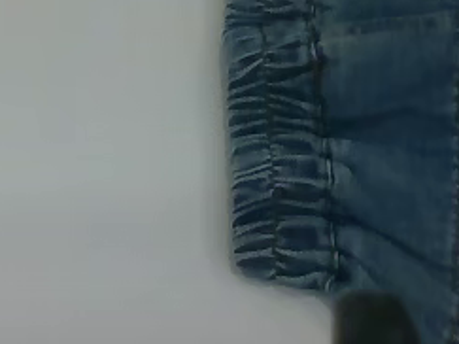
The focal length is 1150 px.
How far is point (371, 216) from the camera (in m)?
0.49
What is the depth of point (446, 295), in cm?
47.2
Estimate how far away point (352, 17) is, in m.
0.55
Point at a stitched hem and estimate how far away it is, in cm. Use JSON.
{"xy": [282, 231], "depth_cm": 48.5}
